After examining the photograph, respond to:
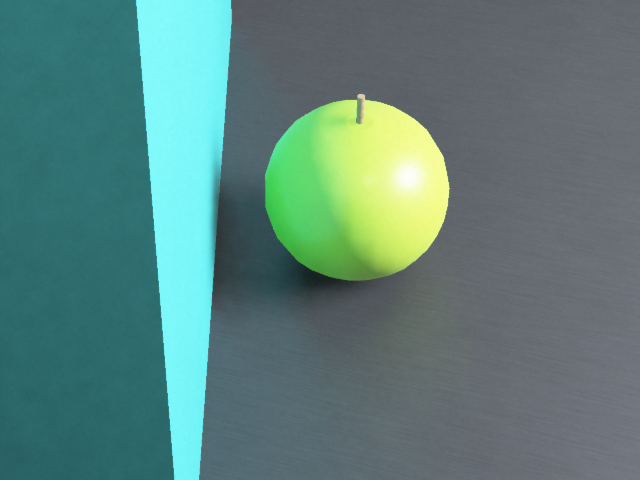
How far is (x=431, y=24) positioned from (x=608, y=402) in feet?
0.717

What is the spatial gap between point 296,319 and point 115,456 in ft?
0.482

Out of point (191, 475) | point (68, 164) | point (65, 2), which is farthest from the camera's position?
point (191, 475)

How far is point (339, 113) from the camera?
436 mm

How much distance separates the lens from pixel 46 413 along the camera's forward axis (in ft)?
0.966

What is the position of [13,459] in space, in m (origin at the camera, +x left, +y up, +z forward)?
(0.069, -0.050, 0.305)

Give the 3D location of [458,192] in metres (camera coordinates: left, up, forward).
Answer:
(-0.051, 0.017, 0.495)

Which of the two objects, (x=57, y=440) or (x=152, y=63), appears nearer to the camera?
(x=152, y=63)

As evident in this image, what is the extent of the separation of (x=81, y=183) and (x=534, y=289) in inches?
9.39

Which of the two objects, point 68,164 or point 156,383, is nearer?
point 68,164

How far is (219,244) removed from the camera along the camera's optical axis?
47.1 centimetres

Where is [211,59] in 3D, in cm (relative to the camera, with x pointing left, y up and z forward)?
(3.5, 5.9, 43.7)

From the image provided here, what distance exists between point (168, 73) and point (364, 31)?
0.979 ft

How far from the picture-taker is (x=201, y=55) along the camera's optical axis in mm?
389

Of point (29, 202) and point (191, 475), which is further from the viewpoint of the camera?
point (191, 475)

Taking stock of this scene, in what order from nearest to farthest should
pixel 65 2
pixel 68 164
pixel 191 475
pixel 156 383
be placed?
pixel 65 2 → pixel 68 164 → pixel 156 383 → pixel 191 475

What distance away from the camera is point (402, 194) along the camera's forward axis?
1.389 ft

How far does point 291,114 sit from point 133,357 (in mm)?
258

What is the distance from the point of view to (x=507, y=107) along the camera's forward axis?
0.536 metres

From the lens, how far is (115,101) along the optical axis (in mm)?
239

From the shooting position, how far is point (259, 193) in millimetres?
492

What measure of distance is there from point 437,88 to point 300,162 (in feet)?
0.437

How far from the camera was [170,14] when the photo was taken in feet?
0.948
